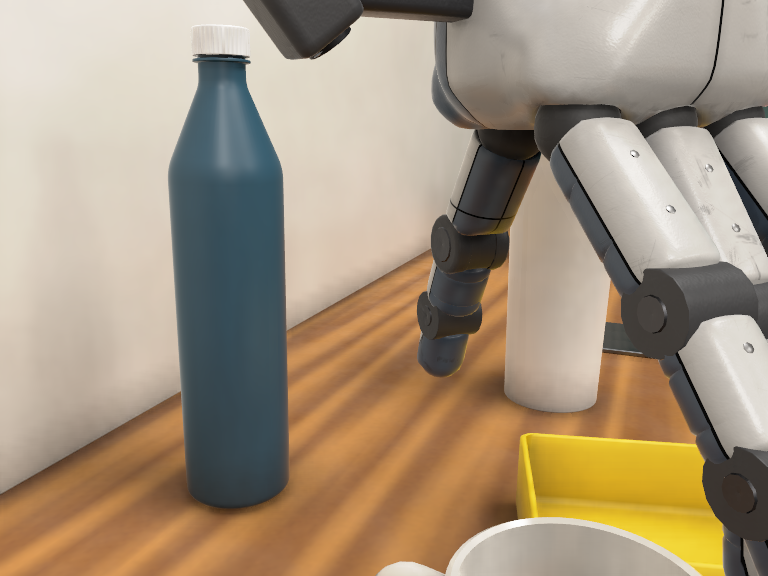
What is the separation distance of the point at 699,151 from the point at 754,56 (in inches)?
0.95

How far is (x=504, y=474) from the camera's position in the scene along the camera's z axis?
1.622 feet

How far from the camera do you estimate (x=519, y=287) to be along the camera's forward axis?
0.592 meters

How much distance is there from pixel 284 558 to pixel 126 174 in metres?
0.320

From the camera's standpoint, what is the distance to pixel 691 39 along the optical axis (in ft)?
0.472

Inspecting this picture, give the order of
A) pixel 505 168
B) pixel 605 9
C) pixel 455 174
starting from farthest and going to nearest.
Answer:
pixel 455 174, pixel 505 168, pixel 605 9

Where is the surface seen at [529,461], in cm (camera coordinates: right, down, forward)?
(8.8, 10.5, 41.2)

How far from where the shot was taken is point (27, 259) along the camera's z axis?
0.459 meters

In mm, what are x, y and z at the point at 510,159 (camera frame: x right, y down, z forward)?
(40, -41, 215)

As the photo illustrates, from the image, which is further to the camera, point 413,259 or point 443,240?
point 413,259

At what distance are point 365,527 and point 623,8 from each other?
1.180 feet

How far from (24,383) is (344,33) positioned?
0.414m

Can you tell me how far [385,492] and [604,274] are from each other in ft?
0.865

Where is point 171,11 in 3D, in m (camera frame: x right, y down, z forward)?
(-0.178, -0.231, 0.570)

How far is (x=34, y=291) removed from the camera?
467 mm

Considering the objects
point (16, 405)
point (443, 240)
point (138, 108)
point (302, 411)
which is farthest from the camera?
point (302, 411)

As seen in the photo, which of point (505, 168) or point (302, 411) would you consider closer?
point (505, 168)

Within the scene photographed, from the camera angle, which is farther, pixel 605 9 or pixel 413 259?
pixel 413 259

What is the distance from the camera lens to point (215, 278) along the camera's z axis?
0.404 m

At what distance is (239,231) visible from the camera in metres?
0.400

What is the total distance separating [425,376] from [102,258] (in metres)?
0.322

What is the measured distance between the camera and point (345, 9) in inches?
5.70

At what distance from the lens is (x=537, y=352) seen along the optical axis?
59.0 centimetres
